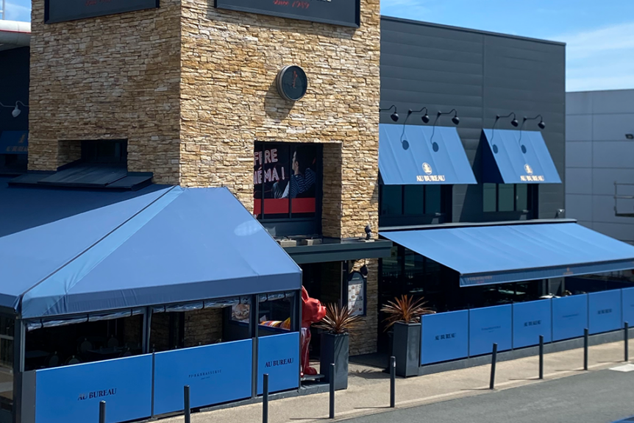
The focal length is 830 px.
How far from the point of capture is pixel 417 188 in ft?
78.6

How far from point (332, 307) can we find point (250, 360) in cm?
282

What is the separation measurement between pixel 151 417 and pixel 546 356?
37.1 feet

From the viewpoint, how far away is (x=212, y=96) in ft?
59.4

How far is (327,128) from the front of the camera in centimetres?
2023

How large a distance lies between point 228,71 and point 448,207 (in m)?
9.14

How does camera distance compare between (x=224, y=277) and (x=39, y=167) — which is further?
(x=39, y=167)

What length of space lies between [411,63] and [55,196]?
10.6 metres

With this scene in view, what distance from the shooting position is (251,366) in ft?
52.6

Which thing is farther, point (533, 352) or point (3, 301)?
point (533, 352)

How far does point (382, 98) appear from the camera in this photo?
899 inches

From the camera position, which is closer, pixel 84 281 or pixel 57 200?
pixel 84 281

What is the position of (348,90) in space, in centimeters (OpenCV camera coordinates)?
(79, -299, 2062)

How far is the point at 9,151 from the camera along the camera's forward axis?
21.9 meters

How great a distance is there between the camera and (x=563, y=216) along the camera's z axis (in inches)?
1132

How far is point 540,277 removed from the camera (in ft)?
73.2

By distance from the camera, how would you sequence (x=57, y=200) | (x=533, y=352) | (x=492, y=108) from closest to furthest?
(x=57, y=200) → (x=533, y=352) → (x=492, y=108)

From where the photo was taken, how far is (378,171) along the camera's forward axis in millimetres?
21960

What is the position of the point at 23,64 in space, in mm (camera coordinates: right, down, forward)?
(-7728, -3880, 21991)

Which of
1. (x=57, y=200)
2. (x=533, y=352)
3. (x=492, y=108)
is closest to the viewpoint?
(x=57, y=200)

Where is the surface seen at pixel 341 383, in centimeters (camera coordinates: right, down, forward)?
(52, 363, 1758)

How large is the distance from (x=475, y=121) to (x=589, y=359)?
803cm

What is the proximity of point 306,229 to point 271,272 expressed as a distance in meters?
4.76
